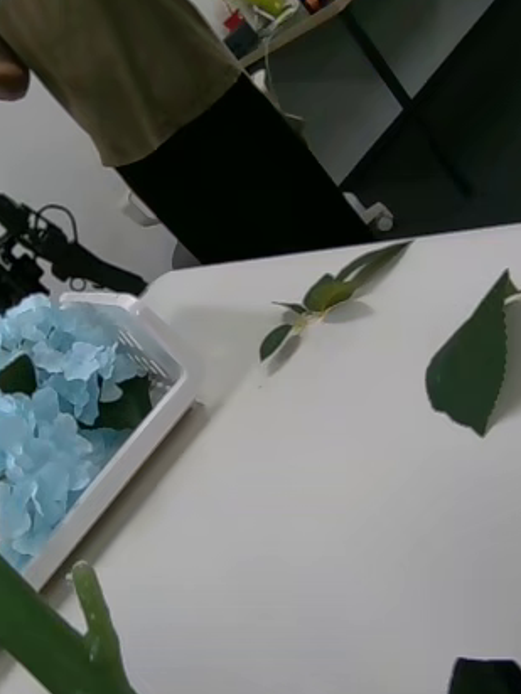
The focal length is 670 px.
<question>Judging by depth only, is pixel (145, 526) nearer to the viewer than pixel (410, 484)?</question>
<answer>No</answer>
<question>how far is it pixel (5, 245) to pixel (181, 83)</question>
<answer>In the real scene, pixel (5, 245) and pixel (181, 83) are separated by 57.2cm, point to point.</answer>
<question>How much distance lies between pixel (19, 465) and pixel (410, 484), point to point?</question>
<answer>The actual distance between pixel (19, 465) and pixel (410, 484) is close to 32.2cm.</answer>
